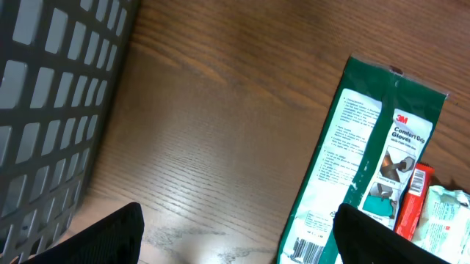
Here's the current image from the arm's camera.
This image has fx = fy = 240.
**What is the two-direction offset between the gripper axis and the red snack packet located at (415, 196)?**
229 millimetres to the right, then 135 millimetres down

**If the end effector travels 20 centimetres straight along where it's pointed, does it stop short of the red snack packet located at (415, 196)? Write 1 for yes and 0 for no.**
0

